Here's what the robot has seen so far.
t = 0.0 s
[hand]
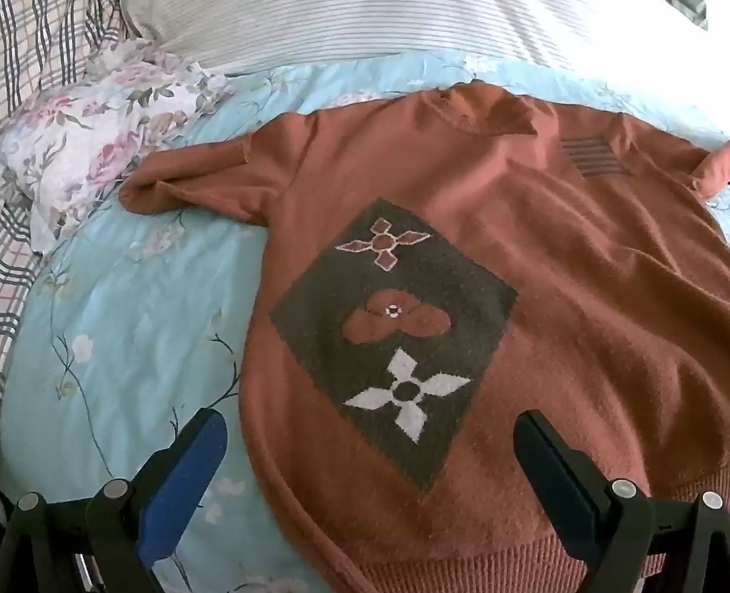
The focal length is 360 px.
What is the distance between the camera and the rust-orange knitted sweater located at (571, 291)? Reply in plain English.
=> Looking through the camera, the rust-orange knitted sweater located at (571, 291) is about 24.5 cm away.
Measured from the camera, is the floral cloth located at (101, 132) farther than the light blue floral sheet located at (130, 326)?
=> yes
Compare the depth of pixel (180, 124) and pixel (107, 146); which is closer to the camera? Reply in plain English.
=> Of pixel (180, 124) and pixel (107, 146), the one in front from the camera's view is pixel (107, 146).
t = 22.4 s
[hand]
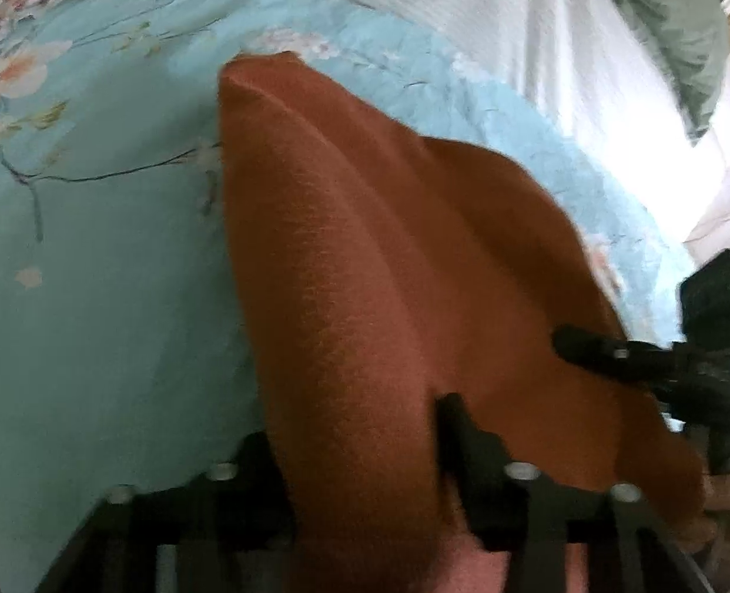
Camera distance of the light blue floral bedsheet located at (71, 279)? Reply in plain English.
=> The light blue floral bedsheet located at (71, 279) sits 10.8 cm from the camera.
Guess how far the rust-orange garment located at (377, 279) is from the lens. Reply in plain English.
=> The camera depth at the rust-orange garment located at (377, 279) is 11.3 cm.
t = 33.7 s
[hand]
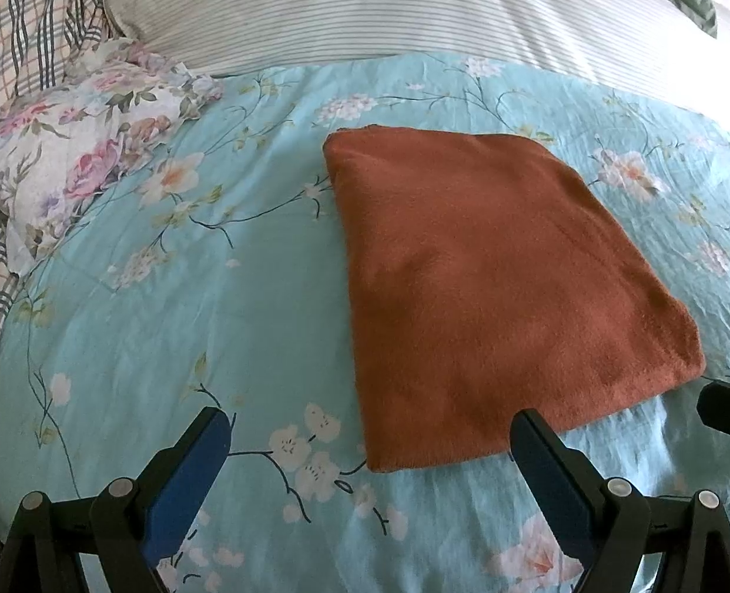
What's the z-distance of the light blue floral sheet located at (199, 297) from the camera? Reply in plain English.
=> The distance between the lens and the light blue floral sheet located at (199, 297) is 27.5 cm.
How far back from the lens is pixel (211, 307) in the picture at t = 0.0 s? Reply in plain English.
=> The photo places pixel (211, 307) in the picture at t = 0.0 s at a depth of 27.7 cm.
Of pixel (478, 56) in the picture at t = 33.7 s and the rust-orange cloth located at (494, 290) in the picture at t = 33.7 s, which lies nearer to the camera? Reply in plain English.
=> Between pixel (478, 56) in the picture at t = 33.7 s and the rust-orange cloth located at (494, 290) in the picture at t = 33.7 s, the one closer to the camera is the rust-orange cloth located at (494, 290) in the picture at t = 33.7 s.
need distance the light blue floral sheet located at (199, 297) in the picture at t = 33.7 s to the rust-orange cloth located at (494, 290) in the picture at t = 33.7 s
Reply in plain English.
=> The real-world distance between the light blue floral sheet located at (199, 297) in the picture at t = 33.7 s and the rust-orange cloth located at (494, 290) in the picture at t = 33.7 s is approximately 22.3 cm.
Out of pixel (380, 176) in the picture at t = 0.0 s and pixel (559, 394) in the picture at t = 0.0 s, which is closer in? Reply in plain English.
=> From the camera's viewpoint, the closer of pixel (380, 176) in the picture at t = 0.0 s and pixel (559, 394) in the picture at t = 0.0 s is pixel (559, 394) in the picture at t = 0.0 s.
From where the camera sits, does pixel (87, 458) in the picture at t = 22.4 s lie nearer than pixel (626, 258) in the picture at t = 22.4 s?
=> yes
